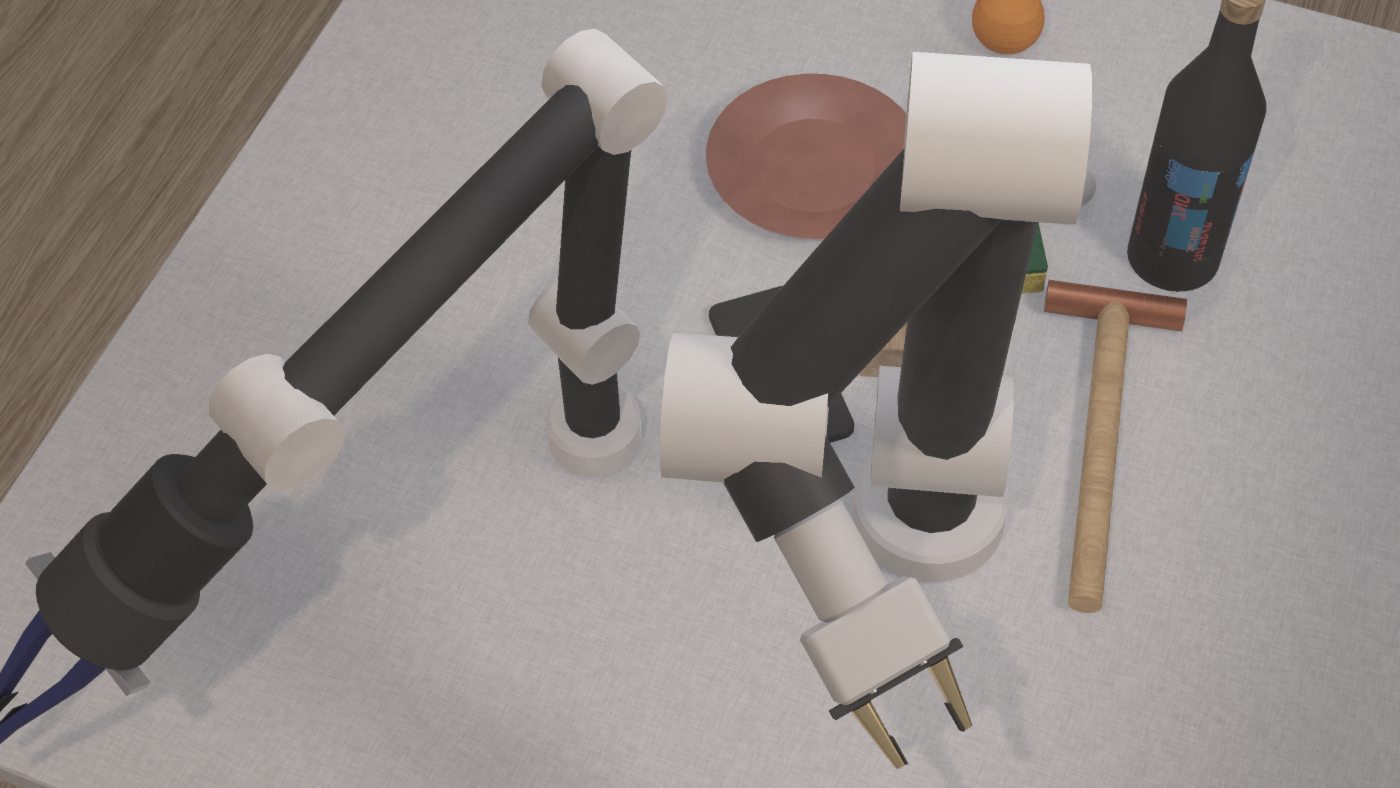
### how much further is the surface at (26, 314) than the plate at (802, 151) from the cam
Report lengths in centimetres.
79

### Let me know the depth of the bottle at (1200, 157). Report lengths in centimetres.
159

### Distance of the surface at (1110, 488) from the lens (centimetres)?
160

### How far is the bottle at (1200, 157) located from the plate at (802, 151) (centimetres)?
36

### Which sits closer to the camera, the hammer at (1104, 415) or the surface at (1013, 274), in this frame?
surface at (1013, 274)

